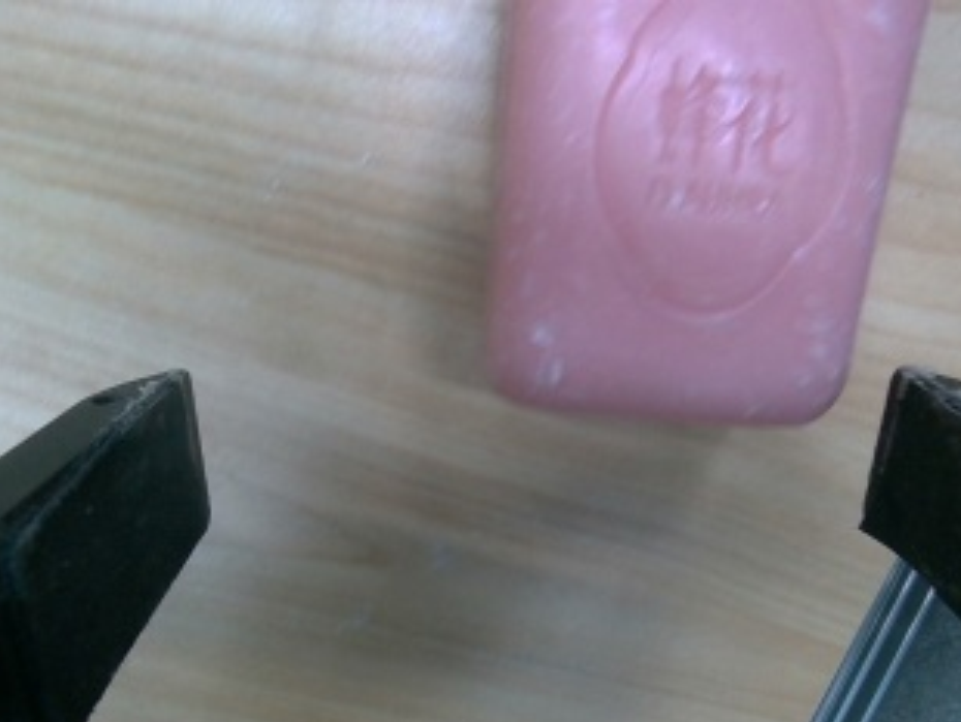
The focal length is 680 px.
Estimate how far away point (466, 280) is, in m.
0.12
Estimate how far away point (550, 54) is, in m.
0.08
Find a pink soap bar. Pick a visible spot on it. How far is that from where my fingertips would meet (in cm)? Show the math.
Where the fingertips would meet: at (551, 410), depth ≈ 11.2 cm
Pink soap bar: at (702, 113), depth ≈ 8.4 cm
Forward = object depth - fingertip depth = 8.4 - 11.2 = -2.8 cm
Right of the fingertips ≈ 1.7 cm
Down from the fingertips ≈ -3.9 cm
Total distance = sqrt(forward^2 + right^2 + down^2) = sqrt((-2.8)^2 + 1.7^2 + (-3.9)^2) = 5.1 cm
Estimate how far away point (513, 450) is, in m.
0.12
